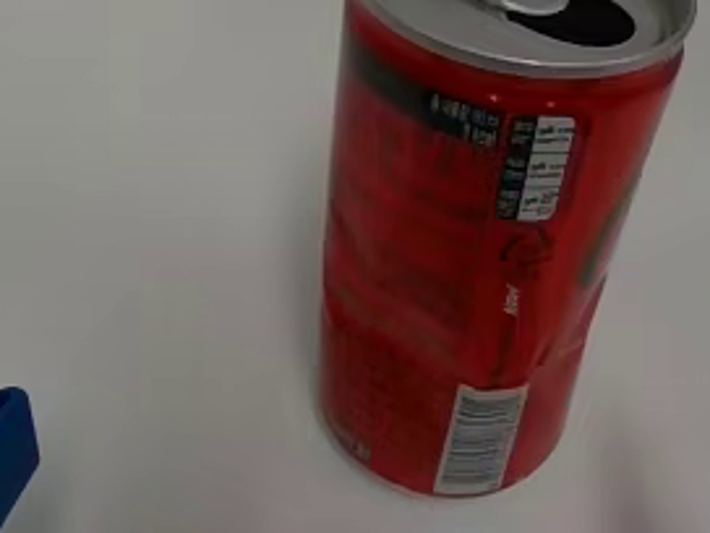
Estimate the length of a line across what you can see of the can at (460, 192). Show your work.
Actual size ≈ 4.7 cm
Endpoints: (331, 174), (623, 216)
Apparent size = √((623 − 331)² + (216 − 174)²) = 295 px
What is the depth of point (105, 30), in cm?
31.6
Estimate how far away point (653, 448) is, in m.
0.208
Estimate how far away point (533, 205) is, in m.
0.146
